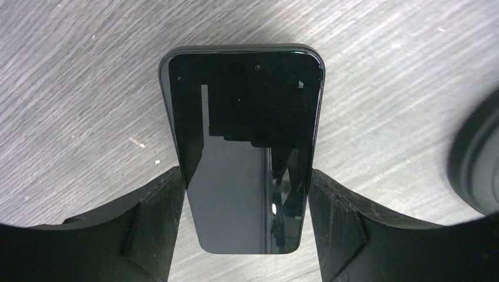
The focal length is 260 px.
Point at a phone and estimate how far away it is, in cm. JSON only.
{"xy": [241, 90], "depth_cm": 10.9}
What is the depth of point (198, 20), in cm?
12.8
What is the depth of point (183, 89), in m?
0.109
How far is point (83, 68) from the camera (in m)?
0.140
